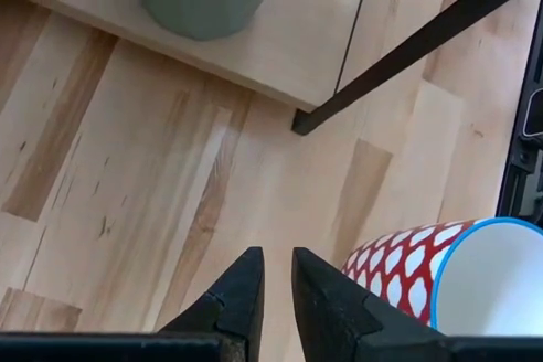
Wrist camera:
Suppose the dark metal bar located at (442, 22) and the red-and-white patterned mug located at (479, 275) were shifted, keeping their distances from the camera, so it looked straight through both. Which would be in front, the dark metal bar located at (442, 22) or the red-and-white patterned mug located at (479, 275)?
the dark metal bar
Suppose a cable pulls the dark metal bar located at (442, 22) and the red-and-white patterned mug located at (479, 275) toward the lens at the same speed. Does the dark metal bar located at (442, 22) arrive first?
yes
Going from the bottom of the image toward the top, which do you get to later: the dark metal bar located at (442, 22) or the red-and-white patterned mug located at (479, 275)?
the dark metal bar
